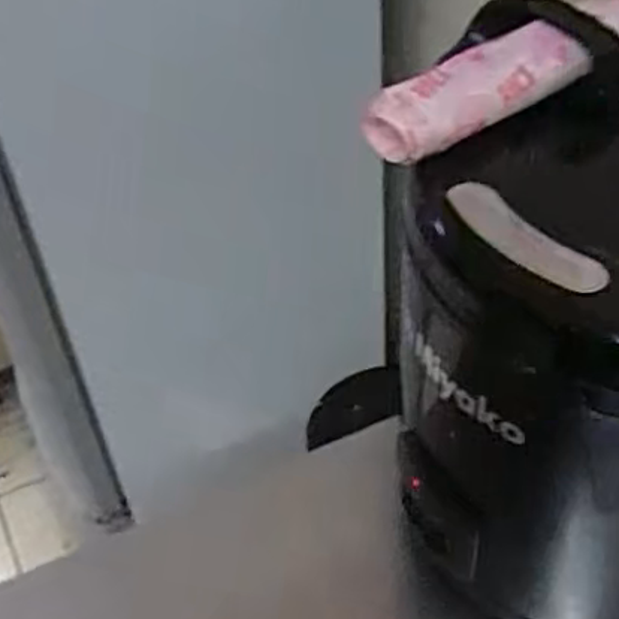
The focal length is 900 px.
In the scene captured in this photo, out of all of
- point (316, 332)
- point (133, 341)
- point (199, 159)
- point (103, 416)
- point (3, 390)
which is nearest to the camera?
point (199, 159)

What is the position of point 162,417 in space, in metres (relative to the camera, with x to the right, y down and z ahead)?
(-0.204, 0.154, 1.283)

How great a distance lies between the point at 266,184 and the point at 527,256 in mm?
439

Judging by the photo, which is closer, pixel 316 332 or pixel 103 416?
pixel 316 332

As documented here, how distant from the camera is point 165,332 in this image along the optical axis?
114.3 cm

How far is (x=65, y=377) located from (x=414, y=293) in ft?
2.61

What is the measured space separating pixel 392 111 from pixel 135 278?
0.57m

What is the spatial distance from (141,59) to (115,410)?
563mm

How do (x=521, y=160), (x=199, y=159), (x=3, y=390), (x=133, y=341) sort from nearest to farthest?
(x=521, y=160) → (x=199, y=159) → (x=133, y=341) → (x=3, y=390)

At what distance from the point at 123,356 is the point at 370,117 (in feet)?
2.28

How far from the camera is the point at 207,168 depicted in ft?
3.04

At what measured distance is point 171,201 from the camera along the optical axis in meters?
0.98

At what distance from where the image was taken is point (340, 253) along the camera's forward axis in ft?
3.04

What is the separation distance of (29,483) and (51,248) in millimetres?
939

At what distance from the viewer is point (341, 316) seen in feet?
3.23

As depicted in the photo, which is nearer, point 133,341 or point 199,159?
point 199,159

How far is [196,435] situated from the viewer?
1291mm

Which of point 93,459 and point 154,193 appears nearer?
point 154,193

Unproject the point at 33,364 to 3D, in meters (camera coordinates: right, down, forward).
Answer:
(-0.383, 0.079, 1.309)

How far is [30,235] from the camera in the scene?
41.94 inches

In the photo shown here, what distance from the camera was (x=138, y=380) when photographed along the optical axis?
1.24m

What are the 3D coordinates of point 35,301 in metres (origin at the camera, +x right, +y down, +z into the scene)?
(-0.342, -0.008, 1.180)

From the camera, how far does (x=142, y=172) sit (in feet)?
3.11
